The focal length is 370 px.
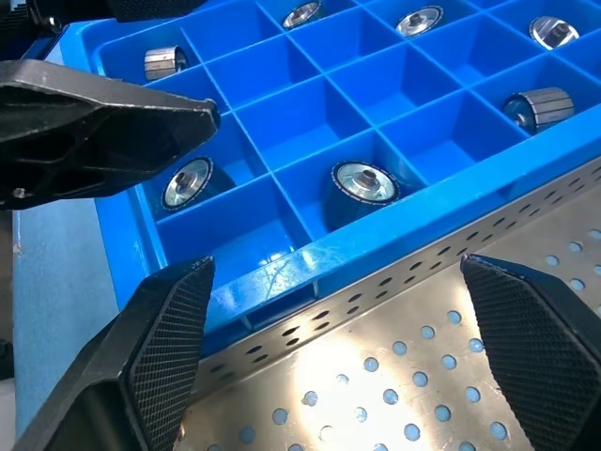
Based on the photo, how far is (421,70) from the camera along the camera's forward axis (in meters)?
0.22

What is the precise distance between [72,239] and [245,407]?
0.465ft

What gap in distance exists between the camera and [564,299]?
0.07m

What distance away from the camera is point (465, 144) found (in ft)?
0.70

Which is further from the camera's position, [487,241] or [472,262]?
[487,241]

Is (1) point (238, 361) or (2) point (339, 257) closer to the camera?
(2) point (339, 257)

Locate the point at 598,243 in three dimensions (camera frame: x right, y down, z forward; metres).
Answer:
(0.159, 0.010, 0.192)

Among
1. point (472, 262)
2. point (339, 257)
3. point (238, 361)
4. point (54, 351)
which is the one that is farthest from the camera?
point (54, 351)

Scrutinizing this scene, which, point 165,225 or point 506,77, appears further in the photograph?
point 506,77

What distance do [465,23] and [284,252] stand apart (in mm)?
188

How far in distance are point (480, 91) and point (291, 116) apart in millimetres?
107

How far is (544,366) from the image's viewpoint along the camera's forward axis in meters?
0.07

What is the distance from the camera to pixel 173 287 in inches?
2.97

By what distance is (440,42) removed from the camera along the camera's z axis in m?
0.24

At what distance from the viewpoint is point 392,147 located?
18.0cm

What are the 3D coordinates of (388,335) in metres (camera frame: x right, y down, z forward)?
(0.044, 0.052, 0.174)

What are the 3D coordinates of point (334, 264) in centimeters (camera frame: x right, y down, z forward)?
(1.4, 1.3, 12.7)

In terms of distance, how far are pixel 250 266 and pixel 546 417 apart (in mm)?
142

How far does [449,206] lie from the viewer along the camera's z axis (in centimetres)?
13.8

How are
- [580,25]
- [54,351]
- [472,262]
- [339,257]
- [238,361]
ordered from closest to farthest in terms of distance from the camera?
[472,262]
[339,257]
[238,361]
[54,351]
[580,25]

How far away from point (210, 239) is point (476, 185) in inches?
4.90

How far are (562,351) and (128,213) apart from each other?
0.467 feet

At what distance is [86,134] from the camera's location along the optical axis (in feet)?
0.23
